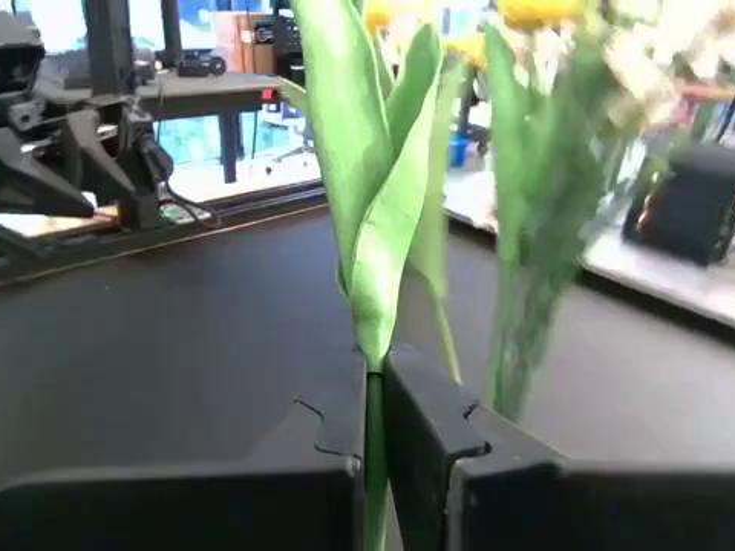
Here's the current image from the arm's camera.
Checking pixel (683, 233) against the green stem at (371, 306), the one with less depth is the green stem at (371, 306).
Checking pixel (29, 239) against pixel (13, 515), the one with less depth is pixel (13, 515).
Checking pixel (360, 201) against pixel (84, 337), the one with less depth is pixel (360, 201).
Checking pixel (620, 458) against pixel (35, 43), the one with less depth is pixel (35, 43).
